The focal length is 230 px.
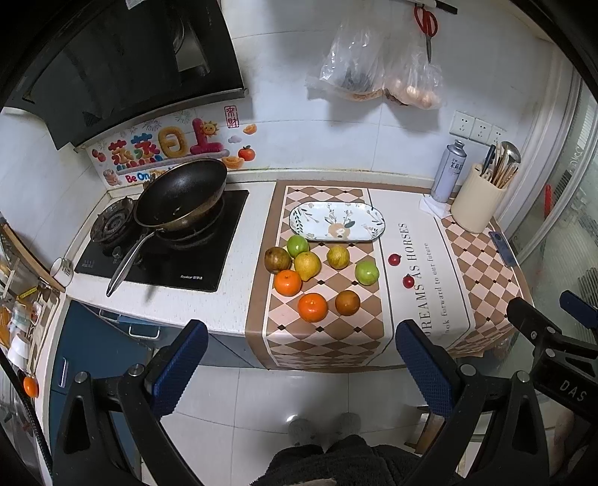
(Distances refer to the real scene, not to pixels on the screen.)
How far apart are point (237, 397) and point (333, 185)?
1.13 m

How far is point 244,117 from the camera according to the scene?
2.045 ft

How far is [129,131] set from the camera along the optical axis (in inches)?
23.97

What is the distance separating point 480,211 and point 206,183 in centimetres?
89.7

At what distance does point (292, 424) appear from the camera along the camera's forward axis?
903 mm

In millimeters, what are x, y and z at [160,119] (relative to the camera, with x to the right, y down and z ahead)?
(-494, -475, 594)

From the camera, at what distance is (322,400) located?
99.5 cm

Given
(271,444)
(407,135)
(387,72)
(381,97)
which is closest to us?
(387,72)

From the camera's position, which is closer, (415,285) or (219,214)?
(415,285)

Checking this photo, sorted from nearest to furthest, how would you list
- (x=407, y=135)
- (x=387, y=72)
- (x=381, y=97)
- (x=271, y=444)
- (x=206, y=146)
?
(x=387, y=72)
(x=381, y=97)
(x=407, y=135)
(x=206, y=146)
(x=271, y=444)

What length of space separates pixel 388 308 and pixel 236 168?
0.69 metres

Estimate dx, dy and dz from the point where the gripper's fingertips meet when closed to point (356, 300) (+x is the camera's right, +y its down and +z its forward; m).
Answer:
(0.119, 0.065, 0.339)

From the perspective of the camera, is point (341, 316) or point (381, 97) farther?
point (381, 97)

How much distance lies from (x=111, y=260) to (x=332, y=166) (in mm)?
870

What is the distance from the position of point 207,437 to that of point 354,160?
1479 millimetres

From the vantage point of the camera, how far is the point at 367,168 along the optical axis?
2.490ft

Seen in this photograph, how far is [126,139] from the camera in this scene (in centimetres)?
63.3

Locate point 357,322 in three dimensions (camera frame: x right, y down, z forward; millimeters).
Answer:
(128, 152, 482)

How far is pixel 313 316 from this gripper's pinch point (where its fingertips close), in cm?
34.9

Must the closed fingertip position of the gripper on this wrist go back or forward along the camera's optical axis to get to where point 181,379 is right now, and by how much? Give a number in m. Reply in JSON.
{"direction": "back", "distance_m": 0.055}

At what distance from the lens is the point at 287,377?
108.5 centimetres

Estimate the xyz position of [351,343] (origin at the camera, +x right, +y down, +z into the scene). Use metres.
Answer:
(0.115, 0.200, 0.474)

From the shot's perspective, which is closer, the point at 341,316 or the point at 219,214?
the point at 341,316

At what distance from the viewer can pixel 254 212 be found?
0.71 meters

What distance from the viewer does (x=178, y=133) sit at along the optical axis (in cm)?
65.2

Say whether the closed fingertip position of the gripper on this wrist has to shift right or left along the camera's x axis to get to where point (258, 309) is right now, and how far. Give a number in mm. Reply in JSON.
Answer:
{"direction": "left", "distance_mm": 96}

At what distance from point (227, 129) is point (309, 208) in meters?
0.39
